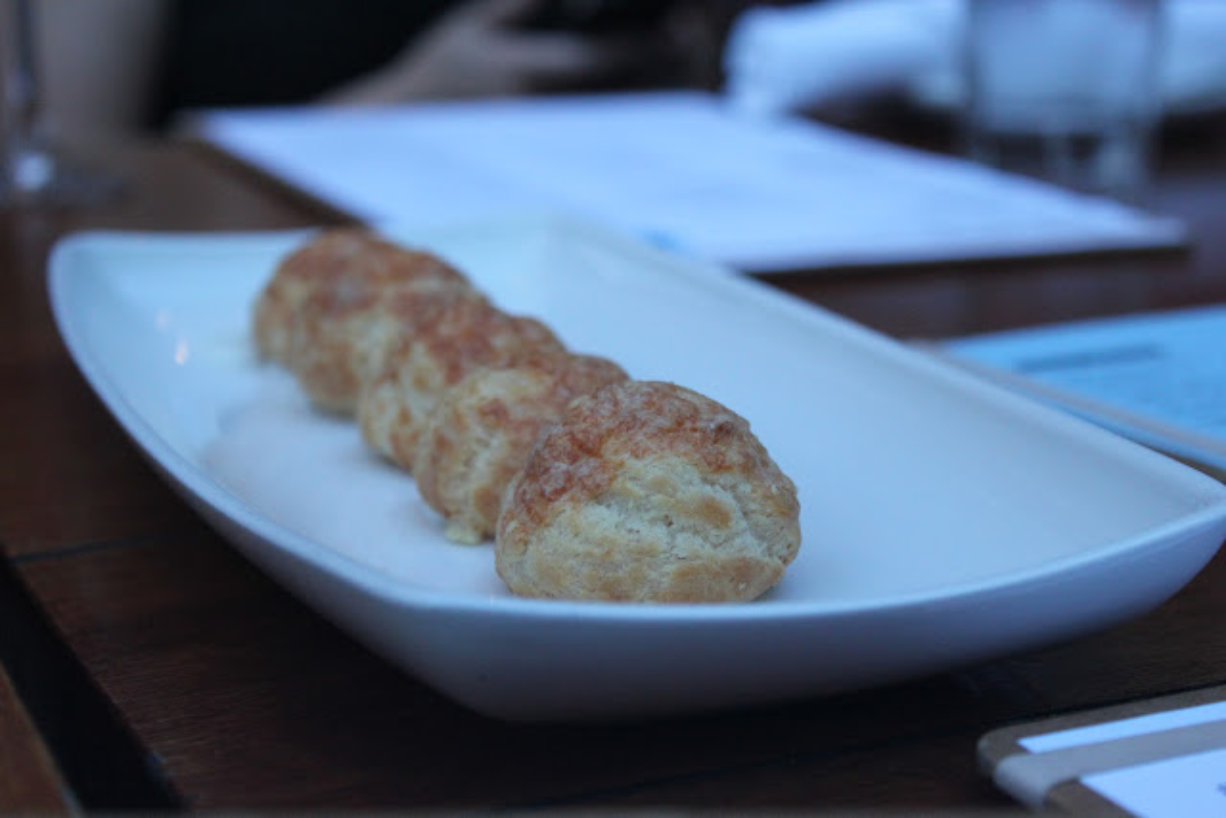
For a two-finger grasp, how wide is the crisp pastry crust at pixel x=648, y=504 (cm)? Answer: 4.7 cm
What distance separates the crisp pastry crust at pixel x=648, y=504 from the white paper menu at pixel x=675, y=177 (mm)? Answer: 437 mm
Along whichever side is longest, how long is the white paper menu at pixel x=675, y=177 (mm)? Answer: 330 mm
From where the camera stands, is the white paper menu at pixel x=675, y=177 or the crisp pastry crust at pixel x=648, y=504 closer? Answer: the crisp pastry crust
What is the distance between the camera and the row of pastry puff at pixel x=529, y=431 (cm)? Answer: 42.3 cm
